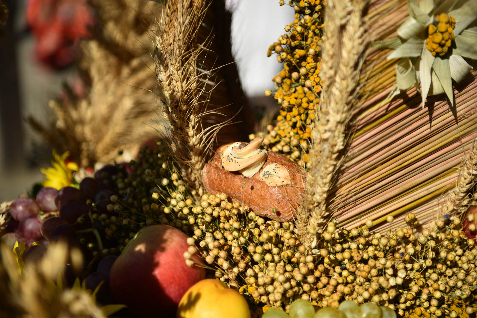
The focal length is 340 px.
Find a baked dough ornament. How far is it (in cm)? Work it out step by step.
Position in the image: (257, 179)
Endpoints: (211, 160), (302, 197)
Size in pixels = sqrt((302 - 211)^2 + (197 - 160)^2) = 98 px
True size ≈ 8.4 cm
Depth = focal length * true size / size in pixels = 340 * 8.4 / 98 = 29.1 cm
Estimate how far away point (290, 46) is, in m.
0.325
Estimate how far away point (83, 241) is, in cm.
30.3
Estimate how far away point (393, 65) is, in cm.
23.4
